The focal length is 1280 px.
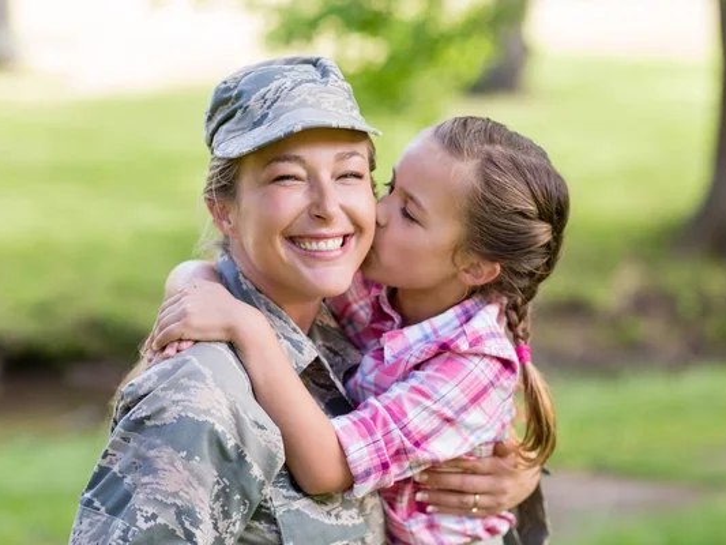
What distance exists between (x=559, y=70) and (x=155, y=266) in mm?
11069

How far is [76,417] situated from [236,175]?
27.9ft

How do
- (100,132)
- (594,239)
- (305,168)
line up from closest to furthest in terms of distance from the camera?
1. (305,168)
2. (594,239)
3. (100,132)

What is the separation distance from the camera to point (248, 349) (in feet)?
7.75

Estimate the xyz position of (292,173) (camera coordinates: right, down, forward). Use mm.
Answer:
(-134, -187, 2424)

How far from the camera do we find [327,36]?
387 inches

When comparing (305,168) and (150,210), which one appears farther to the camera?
(150,210)

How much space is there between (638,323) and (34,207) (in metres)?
6.80

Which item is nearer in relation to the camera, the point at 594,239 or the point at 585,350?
the point at 585,350

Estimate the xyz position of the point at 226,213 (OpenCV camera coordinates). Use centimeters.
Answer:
(-27, -12, 258)

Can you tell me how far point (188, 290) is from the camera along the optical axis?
8.12ft

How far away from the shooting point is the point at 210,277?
2679mm

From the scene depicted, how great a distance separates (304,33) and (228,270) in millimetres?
7001

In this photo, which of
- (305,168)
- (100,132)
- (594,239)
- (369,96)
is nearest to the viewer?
(305,168)

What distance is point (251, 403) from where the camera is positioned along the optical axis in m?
2.28

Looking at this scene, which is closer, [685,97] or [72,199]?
[72,199]

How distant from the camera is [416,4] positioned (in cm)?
1024

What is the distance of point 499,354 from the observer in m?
2.69

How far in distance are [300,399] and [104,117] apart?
53.5ft

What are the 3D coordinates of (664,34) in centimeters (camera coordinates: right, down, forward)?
(543, -429, 2302)

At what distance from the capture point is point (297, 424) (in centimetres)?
235

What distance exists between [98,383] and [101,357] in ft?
1.34

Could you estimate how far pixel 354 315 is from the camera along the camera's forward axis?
2962 millimetres
